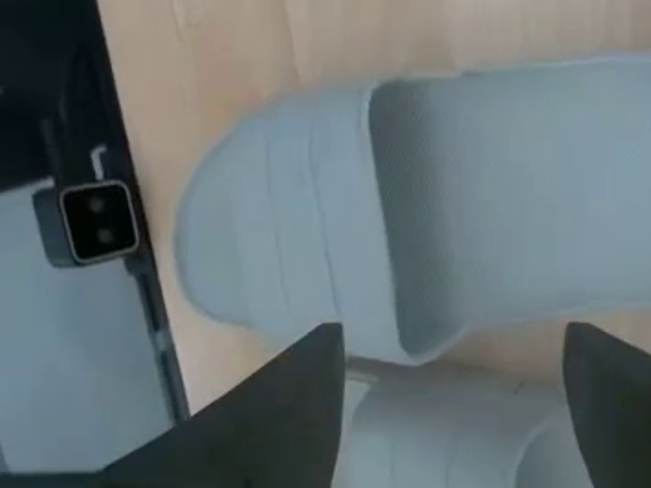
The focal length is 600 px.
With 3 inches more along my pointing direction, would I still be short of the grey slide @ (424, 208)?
yes
